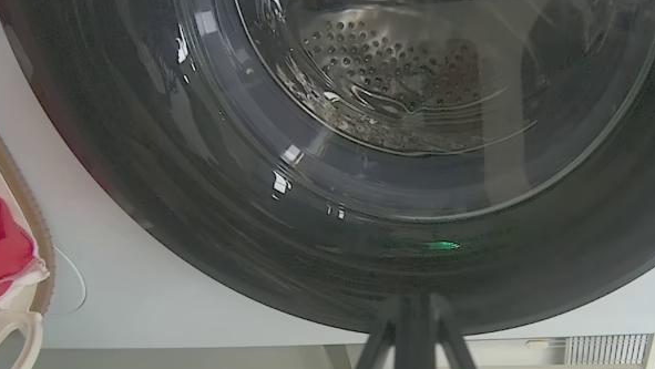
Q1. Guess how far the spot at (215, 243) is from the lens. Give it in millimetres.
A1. Approx. 449 millimetres.

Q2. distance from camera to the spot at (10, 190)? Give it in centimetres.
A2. Approx. 47.9 centimetres.

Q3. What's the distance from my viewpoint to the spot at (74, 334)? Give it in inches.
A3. Approx. 22.2 inches.

